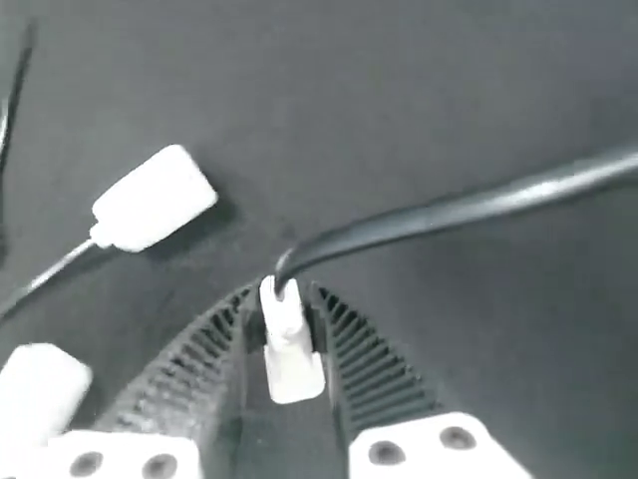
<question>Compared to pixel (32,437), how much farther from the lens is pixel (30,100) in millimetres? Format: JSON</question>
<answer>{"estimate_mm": 59}</answer>
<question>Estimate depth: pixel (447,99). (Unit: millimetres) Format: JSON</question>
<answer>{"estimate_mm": 223}</answer>
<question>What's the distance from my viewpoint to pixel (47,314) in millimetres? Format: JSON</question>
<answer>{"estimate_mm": 220}</answer>
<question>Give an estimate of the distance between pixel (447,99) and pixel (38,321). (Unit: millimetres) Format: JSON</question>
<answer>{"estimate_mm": 226}</answer>
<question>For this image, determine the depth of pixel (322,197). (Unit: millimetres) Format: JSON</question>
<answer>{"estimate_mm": 220}</answer>
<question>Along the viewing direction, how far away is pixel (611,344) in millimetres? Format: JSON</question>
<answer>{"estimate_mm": 193}</answer>
